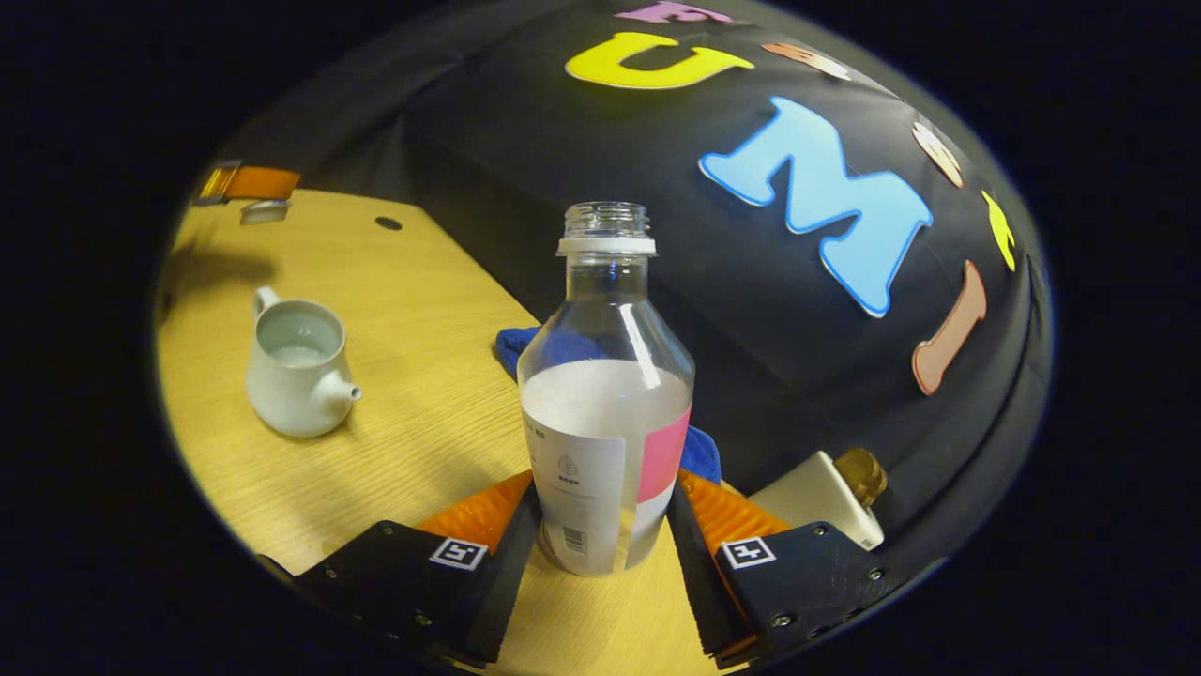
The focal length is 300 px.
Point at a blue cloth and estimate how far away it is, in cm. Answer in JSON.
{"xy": [573, 348], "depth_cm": 8.2}
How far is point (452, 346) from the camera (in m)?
0.298
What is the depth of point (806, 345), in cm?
32.8
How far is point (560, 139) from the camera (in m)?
0.359
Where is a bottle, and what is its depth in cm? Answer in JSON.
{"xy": [606, 369], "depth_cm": 7.8}
